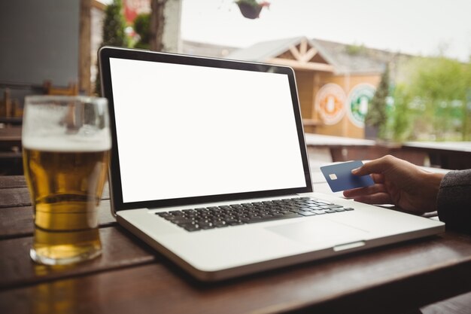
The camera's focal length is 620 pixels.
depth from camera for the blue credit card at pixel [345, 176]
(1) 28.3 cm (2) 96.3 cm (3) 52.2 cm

(2) 96.3 cm

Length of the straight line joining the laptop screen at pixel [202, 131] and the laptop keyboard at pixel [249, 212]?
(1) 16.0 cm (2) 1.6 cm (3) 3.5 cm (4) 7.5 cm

(1) 16.0 cm

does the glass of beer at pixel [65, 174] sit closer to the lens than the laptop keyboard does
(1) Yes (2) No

(1) Yes

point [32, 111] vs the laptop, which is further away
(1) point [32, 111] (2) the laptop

(2) the laptop

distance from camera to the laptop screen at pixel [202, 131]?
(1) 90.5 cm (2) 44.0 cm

(1) 90.5 cm

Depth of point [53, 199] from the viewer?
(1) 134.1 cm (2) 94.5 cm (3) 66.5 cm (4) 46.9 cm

(3) 66.5 cm

